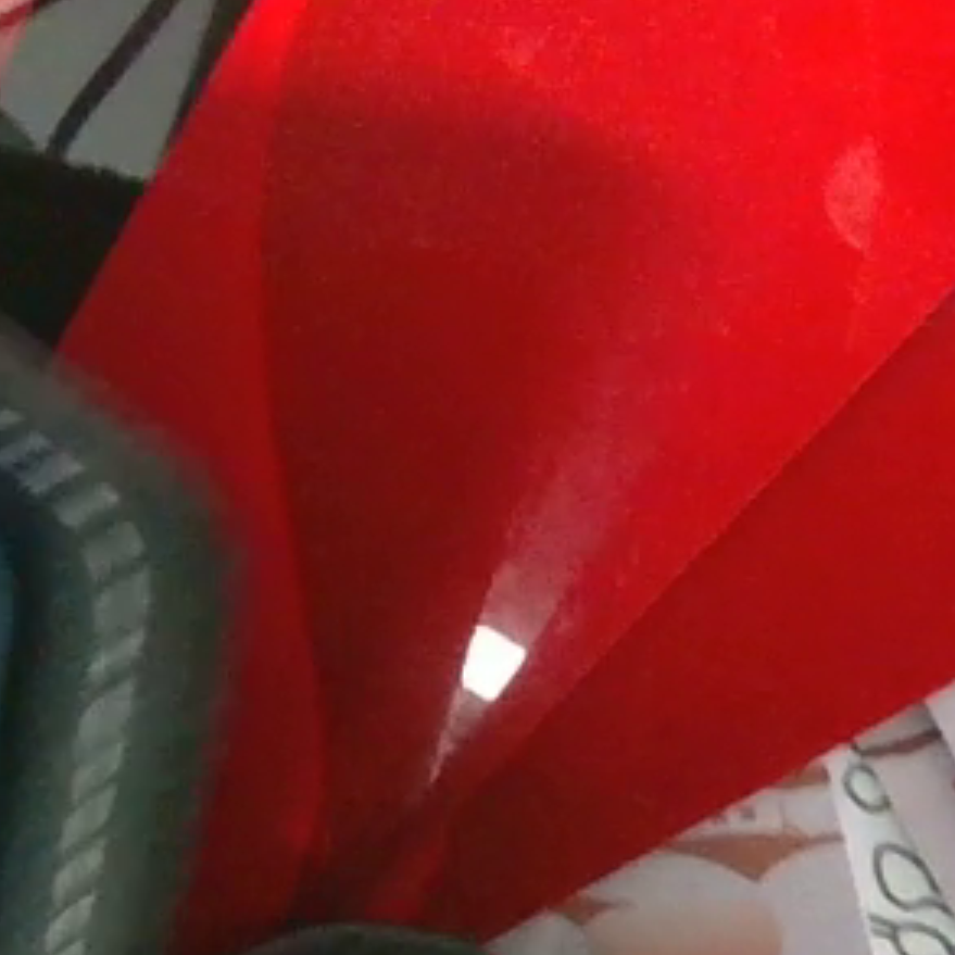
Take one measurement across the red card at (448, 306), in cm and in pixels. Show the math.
Actual size ≈ 3.7 cm
Edge pixels: (212, 80), (700, 546)
Apparent size = √((700 − 212)² + (546 − 80)²) = 675 px
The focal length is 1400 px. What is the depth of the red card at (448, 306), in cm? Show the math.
Distance from the camera = focal length × actual size ÷ apparent size = 1400 × 3.7 ÷ 675 = 7.7 cm
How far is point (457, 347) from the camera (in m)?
0.077
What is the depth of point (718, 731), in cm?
8.1
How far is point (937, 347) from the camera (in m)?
0.069
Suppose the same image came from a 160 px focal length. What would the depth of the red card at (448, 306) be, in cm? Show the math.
Distance from the camera = focal length × actual size ÷ apparent size = 160 × 3.7 ÷ 675 = 0.9 cm
